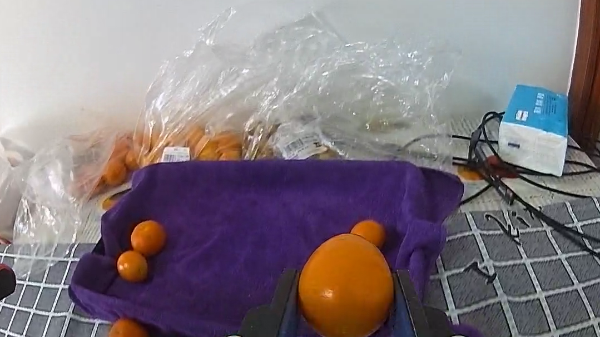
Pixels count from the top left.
From where the camera stands, is the purple towel or the orange seen at (346,289) closer? Answer in JSON. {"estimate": "orange"}
Tell me if the orange seen at (346,289) is wider than 0.065 m. Answer in JSON. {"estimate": false}
What's the spatial distance between the orange seen at (346,289) and the purple towel seen at (238,224) (meters)? Answer in JSON. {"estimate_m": 0.270}
